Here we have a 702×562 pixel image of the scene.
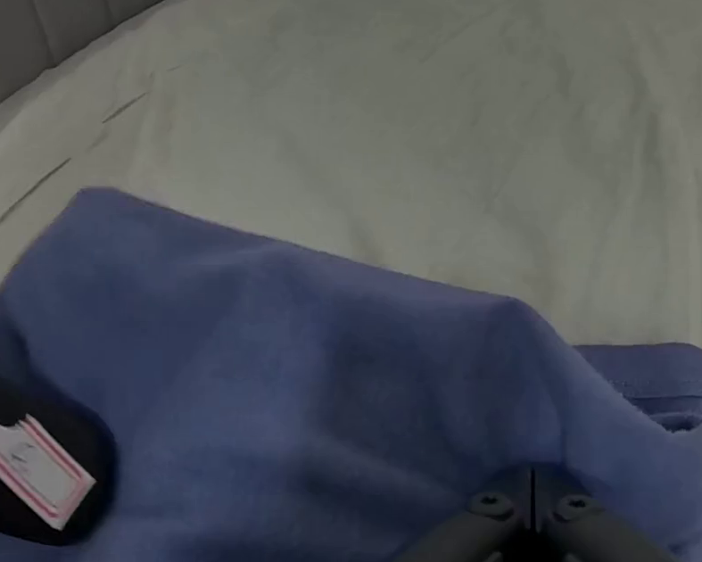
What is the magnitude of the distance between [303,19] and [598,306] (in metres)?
0.442

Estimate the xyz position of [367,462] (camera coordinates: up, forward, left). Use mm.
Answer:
(-49, 134, -3)

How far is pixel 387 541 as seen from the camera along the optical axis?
0.406ft

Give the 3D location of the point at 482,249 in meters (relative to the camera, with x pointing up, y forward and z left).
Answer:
(0.012, 0.185, -0.048)

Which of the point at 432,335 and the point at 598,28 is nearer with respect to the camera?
the point at 432,335

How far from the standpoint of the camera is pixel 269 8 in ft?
1.832

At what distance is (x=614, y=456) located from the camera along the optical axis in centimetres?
10.1

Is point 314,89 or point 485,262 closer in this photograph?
point 485,262

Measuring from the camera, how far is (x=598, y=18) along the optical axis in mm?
321

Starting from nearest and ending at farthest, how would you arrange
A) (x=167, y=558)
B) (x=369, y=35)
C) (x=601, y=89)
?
(x=167, y=558) → (x=601, y=89) → (x=369, y=35)

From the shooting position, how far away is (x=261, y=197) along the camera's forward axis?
254 millimetres

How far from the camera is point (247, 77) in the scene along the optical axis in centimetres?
38.9

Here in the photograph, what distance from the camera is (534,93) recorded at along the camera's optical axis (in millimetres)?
256

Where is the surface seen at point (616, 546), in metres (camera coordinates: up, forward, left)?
(-0.044, 0.066, -0.039)

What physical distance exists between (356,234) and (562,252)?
8.5 cm

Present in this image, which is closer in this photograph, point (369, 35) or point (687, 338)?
point (687, 338)

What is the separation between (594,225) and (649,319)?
5.0 centimetres

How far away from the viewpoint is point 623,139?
0.208 metres

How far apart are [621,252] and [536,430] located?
0.279ft

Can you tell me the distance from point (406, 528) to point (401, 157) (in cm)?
17.3

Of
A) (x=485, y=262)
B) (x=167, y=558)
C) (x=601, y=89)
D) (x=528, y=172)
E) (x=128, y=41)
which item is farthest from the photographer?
(x=128, y=41)

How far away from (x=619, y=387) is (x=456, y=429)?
0.046 metres

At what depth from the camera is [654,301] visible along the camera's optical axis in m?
0.145
